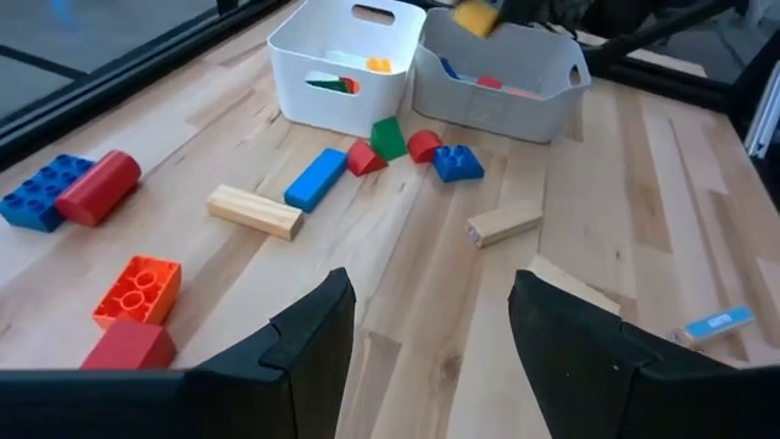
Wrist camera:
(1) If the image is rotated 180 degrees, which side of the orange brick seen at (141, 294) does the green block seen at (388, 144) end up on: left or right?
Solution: left
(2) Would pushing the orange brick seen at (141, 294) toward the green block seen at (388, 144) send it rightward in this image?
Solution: yes
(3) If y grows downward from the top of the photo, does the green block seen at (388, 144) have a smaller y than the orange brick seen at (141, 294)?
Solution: yes
